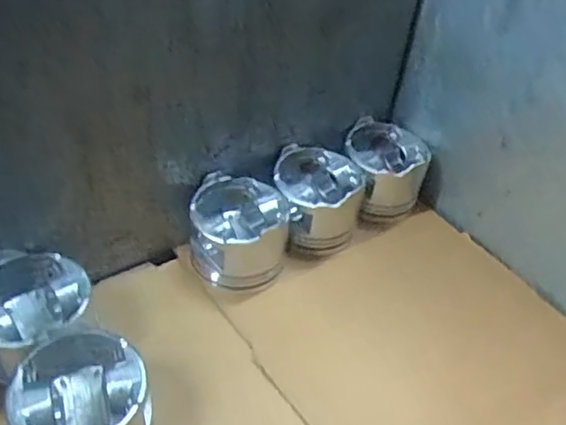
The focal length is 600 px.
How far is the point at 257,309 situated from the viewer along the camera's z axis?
63.2cm

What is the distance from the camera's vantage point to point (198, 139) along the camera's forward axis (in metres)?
0.627

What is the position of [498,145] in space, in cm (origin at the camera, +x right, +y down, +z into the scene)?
(24.7, -7.7, 68.1)

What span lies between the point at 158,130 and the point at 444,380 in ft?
1.244

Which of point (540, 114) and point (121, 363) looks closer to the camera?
point (121, 363)

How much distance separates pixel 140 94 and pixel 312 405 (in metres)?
0.327

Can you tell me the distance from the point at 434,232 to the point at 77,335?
1.505 ft

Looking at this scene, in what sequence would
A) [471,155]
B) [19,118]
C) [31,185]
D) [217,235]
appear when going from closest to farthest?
[19,118]
[31,185]
[217,235]
[471,155]

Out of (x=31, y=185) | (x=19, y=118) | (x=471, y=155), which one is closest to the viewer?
(x=19, y=118)

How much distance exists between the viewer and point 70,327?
49.3cm

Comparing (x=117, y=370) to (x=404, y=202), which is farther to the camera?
(x=404, y=202)

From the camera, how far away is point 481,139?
2.297 ft

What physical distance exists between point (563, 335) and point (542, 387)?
79mm

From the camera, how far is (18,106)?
0.466 m

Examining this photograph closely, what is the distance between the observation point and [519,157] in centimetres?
66.5

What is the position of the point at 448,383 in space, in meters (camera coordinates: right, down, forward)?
(0.164, 0.169, 0.589)

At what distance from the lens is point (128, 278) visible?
65.4cm

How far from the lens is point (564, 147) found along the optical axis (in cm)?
61.1

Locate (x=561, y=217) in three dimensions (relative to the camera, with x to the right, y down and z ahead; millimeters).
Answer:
(302, 5, 642)

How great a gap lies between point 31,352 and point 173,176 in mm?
232

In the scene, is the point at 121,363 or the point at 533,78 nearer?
the point at 121,363

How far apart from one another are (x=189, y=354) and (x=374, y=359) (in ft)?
0.610

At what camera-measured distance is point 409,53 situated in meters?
0.744
